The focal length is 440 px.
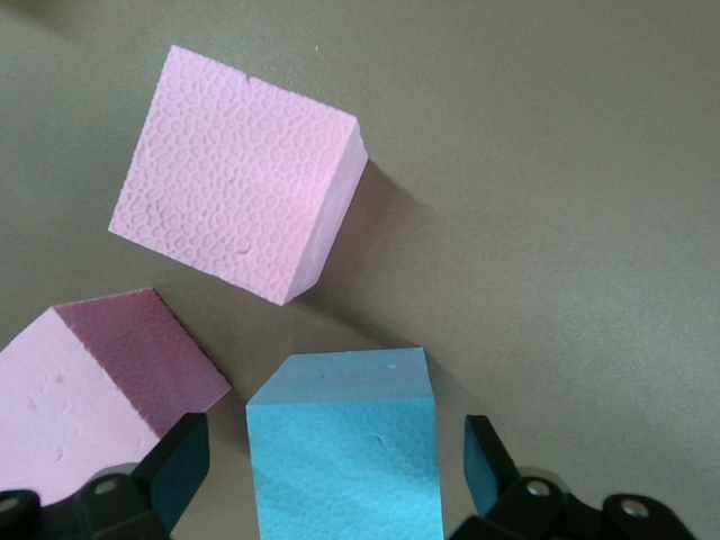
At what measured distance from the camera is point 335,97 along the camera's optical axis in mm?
187

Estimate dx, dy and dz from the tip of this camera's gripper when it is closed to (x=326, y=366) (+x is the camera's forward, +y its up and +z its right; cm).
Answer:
(1.0, 2.6, -0.4)

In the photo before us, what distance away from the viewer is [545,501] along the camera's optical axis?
0.100 meters

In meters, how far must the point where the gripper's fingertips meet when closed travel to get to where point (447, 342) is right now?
0.063

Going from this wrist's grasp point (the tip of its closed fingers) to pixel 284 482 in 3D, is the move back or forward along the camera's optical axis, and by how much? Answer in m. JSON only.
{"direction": "back", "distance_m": 0.031}

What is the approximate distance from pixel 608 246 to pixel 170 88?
0.571ft

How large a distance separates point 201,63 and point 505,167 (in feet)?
0.400

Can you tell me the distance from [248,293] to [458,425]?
0.365 ft

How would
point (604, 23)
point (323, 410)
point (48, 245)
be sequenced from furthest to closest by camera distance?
point (48, 245), point (604, 23), point (323, 410)

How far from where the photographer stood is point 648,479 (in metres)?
0.188

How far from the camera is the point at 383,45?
0.183 m

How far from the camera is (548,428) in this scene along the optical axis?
7.48 inches

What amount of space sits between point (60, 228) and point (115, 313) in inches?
2.76

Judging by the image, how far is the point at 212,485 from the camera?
206 mm

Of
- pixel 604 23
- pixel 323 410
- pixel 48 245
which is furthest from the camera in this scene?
pixel 48 245

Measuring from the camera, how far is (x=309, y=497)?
0.133 meters

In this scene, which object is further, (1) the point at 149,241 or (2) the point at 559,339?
(2) the point at 559,339

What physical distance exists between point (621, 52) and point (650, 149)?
4.1 centimetres

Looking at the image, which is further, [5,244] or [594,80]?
[5,244]

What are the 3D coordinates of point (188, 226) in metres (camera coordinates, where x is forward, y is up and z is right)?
(0.133, 0.015, -0.053)

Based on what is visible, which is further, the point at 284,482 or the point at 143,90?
the point at 143,90

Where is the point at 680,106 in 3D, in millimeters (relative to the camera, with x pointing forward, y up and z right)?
(175, 68, 128)

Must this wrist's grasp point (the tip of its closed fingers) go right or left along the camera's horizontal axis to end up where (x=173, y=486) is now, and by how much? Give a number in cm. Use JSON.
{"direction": "left", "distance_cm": 4.4}

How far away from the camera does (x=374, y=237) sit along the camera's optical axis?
0.623ft

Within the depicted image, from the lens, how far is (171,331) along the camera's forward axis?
0.190m

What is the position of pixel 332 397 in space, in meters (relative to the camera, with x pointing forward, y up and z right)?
(0.136, -0.038, -0.010)

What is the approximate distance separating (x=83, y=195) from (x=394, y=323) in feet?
0.509
